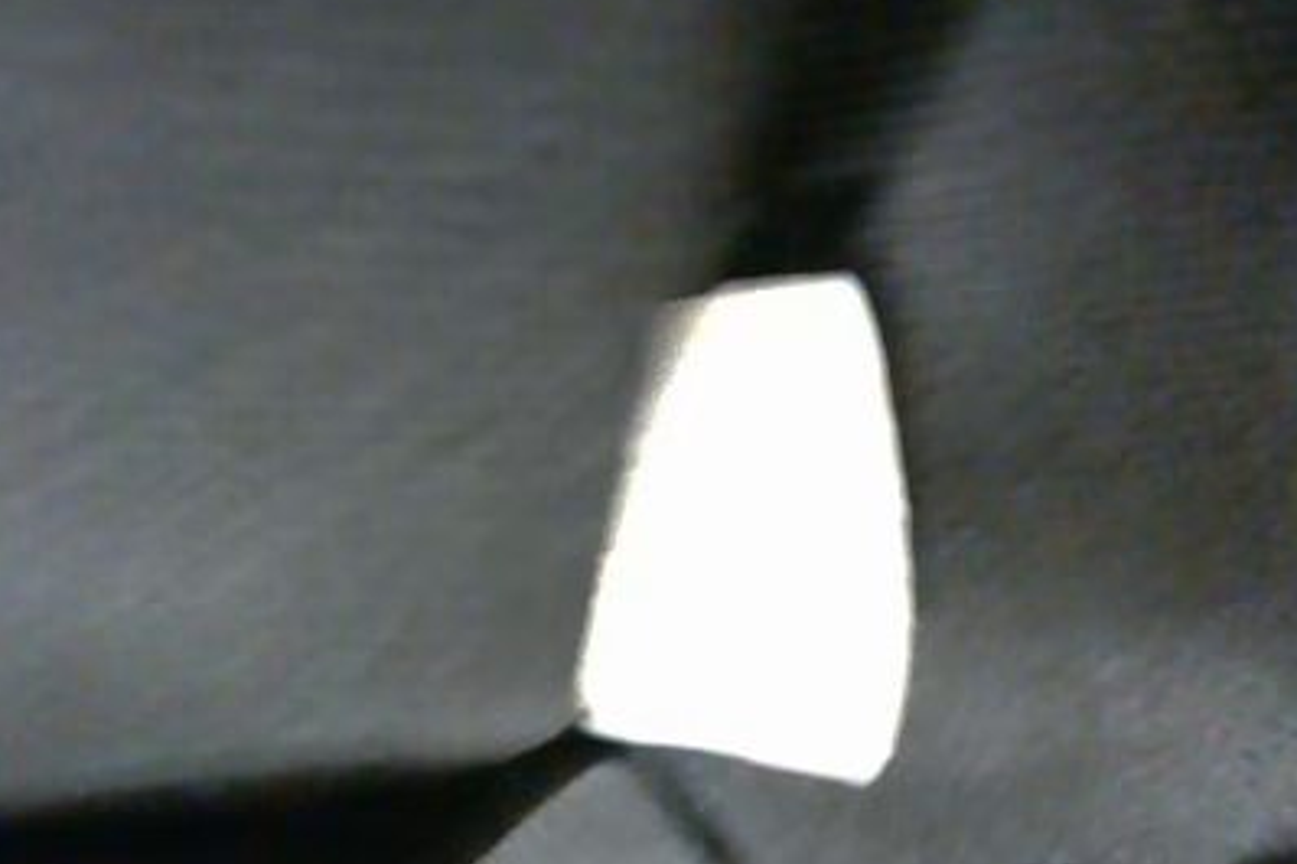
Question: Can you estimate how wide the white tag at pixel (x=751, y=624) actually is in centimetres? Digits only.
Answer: 2.5

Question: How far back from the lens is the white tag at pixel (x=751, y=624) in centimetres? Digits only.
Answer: 10.0

